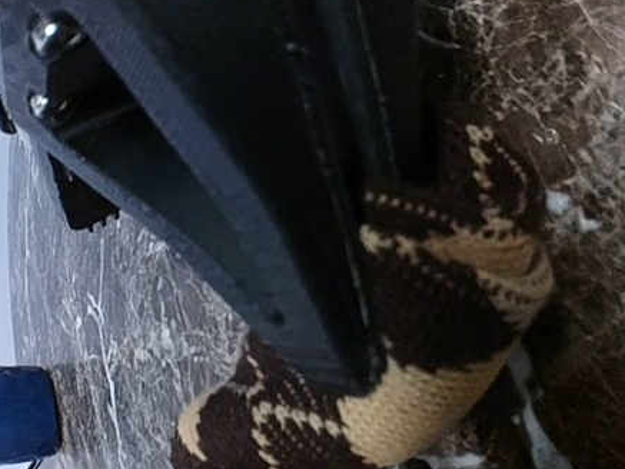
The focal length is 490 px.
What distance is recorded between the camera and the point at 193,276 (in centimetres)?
18.3

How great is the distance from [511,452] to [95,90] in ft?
0.338

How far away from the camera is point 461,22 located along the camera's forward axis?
0.332ft

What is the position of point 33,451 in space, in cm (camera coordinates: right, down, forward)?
(-23.0, 18.0, 33.4)

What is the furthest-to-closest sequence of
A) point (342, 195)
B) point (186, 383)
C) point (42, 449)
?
point (42, 449) → point (186, 383) → point (342, 195)

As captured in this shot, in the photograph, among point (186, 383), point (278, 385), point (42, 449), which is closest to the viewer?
point (278, 385)

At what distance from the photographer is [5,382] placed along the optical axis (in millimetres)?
335

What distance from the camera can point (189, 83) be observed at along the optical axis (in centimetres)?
4.2

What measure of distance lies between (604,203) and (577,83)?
0.078 feet

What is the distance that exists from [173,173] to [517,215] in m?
0.049

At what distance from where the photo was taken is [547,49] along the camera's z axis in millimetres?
86

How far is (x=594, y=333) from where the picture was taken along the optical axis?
0.079m

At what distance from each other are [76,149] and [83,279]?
0.248m

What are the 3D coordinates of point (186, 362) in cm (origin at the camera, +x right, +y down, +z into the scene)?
(-5.0, 5.1, 18.6)

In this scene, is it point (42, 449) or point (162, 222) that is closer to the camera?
point (162, 222)

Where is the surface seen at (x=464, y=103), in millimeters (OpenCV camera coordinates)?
(33, -29, 101)

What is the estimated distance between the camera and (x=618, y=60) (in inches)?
2.98

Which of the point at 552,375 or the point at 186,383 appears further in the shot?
the point at 186,383

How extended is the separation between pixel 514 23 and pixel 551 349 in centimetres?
6.7

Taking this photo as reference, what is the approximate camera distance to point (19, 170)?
20.33 inches

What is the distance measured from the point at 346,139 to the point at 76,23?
0.035m

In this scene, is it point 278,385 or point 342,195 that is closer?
point 342,195

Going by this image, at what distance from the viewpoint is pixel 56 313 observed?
0.348m
